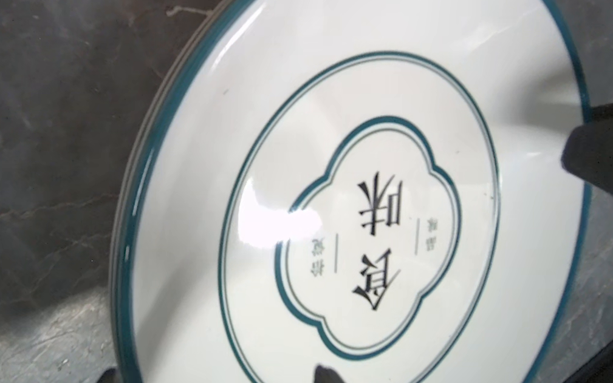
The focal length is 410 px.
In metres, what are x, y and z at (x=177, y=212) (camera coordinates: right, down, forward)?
(-0.036, 0.006, 0.109)

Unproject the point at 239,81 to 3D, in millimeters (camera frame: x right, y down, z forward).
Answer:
(-19, -29, 111)

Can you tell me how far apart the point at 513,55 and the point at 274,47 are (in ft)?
0.328

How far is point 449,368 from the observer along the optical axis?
0.193 metres

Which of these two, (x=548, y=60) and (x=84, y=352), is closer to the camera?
(x=84, y=352)

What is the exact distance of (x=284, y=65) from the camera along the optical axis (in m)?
0.119

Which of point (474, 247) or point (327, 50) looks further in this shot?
point (474, 247)

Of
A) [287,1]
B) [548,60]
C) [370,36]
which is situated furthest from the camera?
[548,60]

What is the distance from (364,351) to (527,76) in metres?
0.117

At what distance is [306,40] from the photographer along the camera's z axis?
121 millimetres

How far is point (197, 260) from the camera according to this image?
0.118 meters

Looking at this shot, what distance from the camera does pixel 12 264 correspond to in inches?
4.12

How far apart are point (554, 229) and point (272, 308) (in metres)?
0.134

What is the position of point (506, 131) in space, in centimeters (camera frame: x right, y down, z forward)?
(7.7, -2.4, 18.3)

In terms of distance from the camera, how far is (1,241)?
0.333 ft

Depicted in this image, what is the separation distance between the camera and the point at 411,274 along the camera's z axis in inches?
7.04

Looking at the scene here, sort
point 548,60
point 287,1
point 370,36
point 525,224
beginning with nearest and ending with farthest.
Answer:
point 287,1, point 370,36, point 548,60, point 525,224

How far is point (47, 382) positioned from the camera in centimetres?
11.8

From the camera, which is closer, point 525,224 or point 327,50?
point 327,50

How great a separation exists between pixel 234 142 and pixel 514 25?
112mm

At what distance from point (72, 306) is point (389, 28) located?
0.429ft

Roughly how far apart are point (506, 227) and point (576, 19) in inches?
4.41

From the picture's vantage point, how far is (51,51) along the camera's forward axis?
0.098m
